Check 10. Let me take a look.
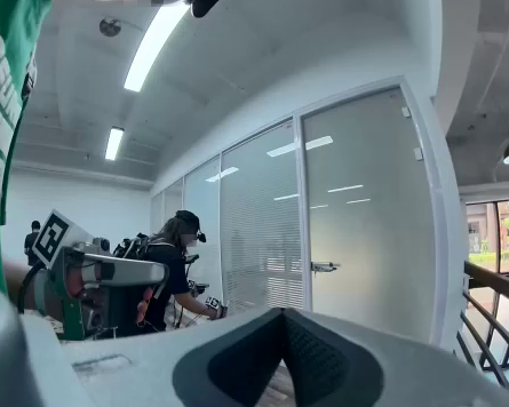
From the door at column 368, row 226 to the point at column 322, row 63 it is 157 centimeters.
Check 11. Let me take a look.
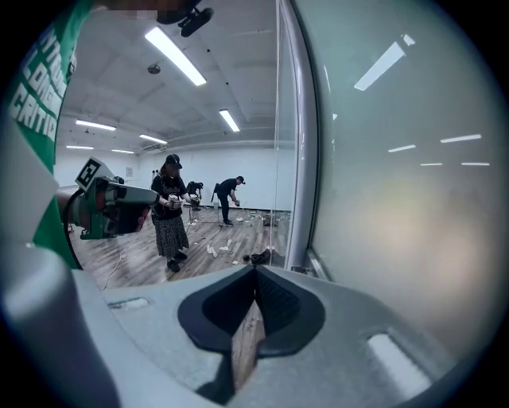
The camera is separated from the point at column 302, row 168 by 25 centimeters.
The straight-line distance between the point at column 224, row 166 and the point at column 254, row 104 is 257 centimeters.
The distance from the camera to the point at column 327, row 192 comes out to 21 centimeters.
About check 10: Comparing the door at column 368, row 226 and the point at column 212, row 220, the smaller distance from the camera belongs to the door at column 368, row 226.
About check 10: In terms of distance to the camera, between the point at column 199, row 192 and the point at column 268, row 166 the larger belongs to the point at column 199, row 192.
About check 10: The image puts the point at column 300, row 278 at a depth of 124 centimeters.
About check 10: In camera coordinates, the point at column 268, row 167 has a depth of 164 centimeters.
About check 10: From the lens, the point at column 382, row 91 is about 97 centimeters away.
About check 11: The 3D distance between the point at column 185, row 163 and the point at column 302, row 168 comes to 572 centimeters.
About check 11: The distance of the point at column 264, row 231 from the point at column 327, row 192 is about 283 centimeters.
